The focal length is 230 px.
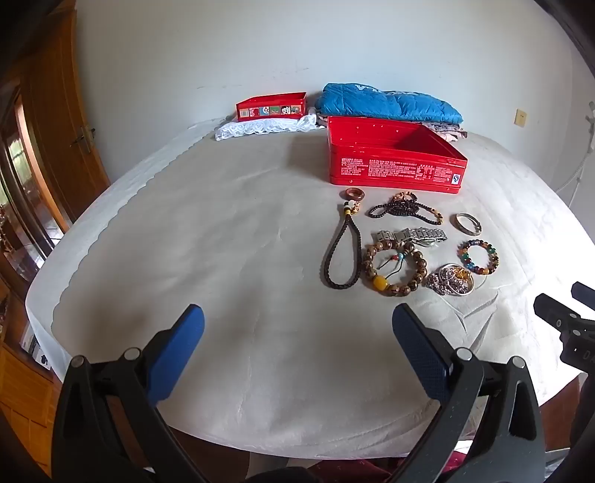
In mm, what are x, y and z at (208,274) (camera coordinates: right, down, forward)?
(-100, 33, 239)

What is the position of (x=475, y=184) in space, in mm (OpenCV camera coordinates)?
(373, -126, 365)

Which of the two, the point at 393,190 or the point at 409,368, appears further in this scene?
the point at 393,190

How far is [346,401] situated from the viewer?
14.1cm

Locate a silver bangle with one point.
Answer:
[467, 223]

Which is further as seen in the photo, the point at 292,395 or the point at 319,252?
the point at 319,252

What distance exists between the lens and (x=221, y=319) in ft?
0.652

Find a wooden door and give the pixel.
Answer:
[56,123]

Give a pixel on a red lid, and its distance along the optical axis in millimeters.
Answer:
(272, 106), 629 millimeters

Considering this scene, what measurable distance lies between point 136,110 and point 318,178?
3.823ft

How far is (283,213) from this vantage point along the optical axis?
309 millimetres

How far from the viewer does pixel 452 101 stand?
685 millimetres

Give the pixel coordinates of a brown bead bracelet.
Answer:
[396, 268]

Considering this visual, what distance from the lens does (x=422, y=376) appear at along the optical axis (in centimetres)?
6.9

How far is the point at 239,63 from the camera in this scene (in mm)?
703

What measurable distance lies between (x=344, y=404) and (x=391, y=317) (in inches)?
3.50

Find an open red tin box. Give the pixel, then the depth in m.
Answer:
(394, 164), 0.320 m

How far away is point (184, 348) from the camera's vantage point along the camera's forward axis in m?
0.081

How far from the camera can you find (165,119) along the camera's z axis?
0.873m

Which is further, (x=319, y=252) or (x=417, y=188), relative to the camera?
(x=417, y=188)

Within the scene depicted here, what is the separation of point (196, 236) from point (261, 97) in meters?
0.792

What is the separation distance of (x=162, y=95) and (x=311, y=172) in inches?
38.72

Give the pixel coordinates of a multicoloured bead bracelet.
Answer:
(479, 257)
